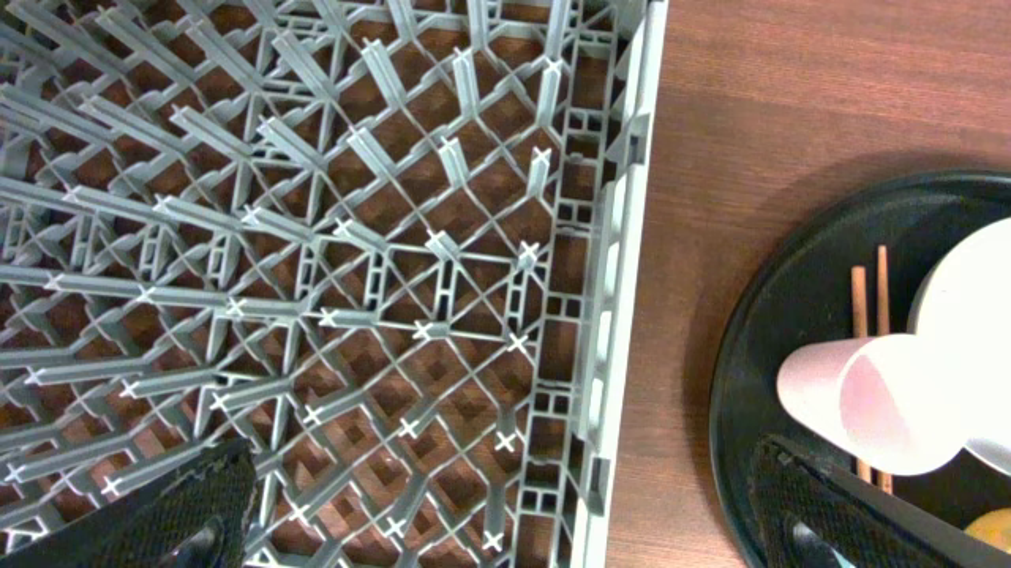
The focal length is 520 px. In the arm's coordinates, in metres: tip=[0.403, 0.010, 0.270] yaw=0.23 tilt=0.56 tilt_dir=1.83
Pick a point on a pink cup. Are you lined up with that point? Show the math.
Pink cup: at (869, 388)
Going straight down, the gripper lands at: (510, 371)
Offset right in the image ≈ 0.206 m
Offset up in the image ≈ -0.003 m
Image right, in the arm's axes = (cos(yaw), sin(yaw)) = (cos(0.23), sin(0.23)) = (0.974, 0.228)
Image up, in the arm's axes = (-sin(yaw), cos(yaw)) = (-0.228, 0.974)
Move = offset right × image right + offset up × image up = 0.206 × (0.974, 0.228) + (-0.003) × (-0.228, 0.974) = (0.201, 0.044) m
Target = tip + move = (0.403, 0.010) + (0.201, 0.044) = (0.604, 0.054) m
Distance to move = √(0.201² + 0.044²) = 0.206 m
Lined up (within 0.02 m)? 0.206 ≥ 0.02, so no
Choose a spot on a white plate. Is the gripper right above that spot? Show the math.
White plate: at (959, 314)
Going straight down, the gripper lands at: (510, 371)
Offset right in the image ≈ 0.324 m
Offset up in the image ≈ 0.043 m
Image right, in the arm's axes = (cos(yaw), sin(yaw)) = (cos(0.23), sin(0.23)) = (0.974, 0.228)
Image up, in the arm's axes = (-sin(yaw), cos(yaw)) = (-0.228, 0.974)
Move = offset right × image right + offset up × image up = 0.324 × (0.974, 0.228) + 0.043 × (-0.228, 0.974) = (0.306, 0.116) m
Target = tip + move = (0.403, 0.010) + (0.306, 0.116) = (0.709, 0.126) m
Distance to move = √(0.306² + 0.116²) = 0.327 m
Lined up (within 0.02 m)? 0.327 ≥ 0.02, so no
